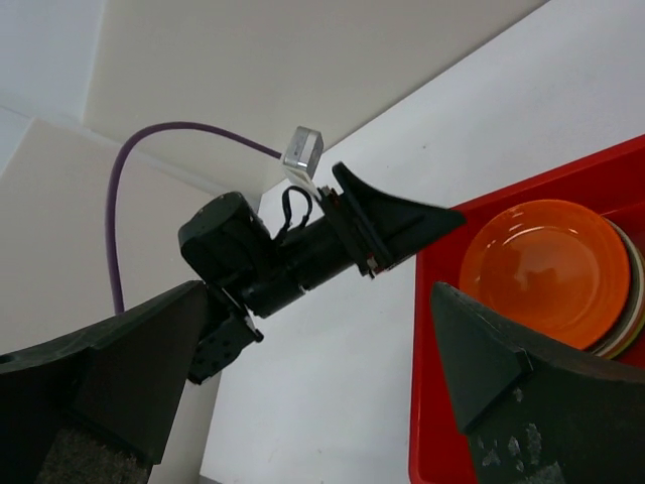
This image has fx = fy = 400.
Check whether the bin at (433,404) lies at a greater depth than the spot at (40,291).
no

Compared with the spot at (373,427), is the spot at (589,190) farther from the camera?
no

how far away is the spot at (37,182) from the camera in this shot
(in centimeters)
84.1 centimeters

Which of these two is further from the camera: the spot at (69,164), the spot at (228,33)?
the spot at (69,164)

